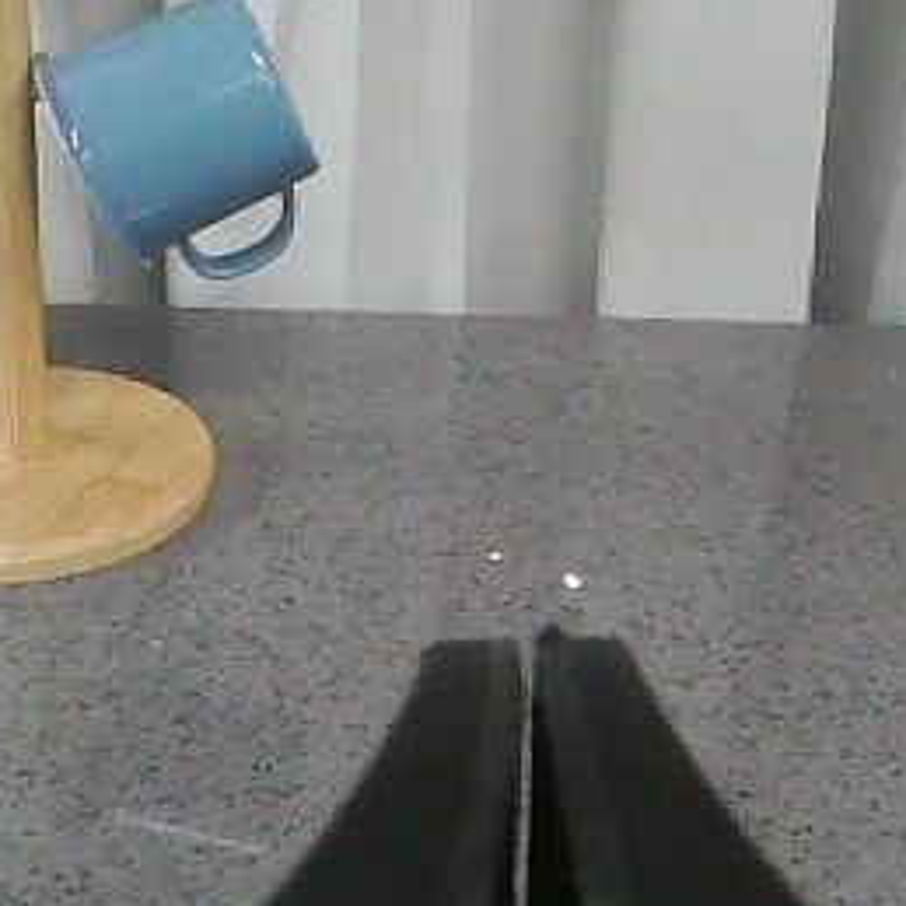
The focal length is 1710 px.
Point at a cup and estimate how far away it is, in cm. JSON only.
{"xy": [169, 110], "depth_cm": 51.7}
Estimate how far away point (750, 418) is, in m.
0.677
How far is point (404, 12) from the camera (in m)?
0.691
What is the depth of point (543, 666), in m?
0.113
